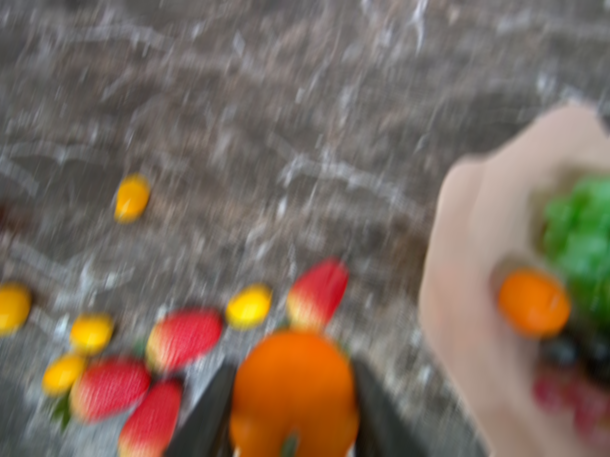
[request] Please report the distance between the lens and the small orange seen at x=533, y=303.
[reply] ~195 mm
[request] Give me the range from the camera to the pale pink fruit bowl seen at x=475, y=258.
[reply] ~218 mm
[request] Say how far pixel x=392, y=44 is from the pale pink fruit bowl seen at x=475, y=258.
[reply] ~232 mm
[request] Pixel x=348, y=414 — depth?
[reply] ~76 mm
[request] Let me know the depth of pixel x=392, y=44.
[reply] ~290 mm
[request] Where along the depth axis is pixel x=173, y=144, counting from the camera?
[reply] ~279 mm
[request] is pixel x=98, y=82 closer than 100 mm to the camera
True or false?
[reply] False
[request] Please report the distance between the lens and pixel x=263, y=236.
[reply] ~250 mm
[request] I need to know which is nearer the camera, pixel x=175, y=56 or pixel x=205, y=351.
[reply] Pixel x=205, y=351
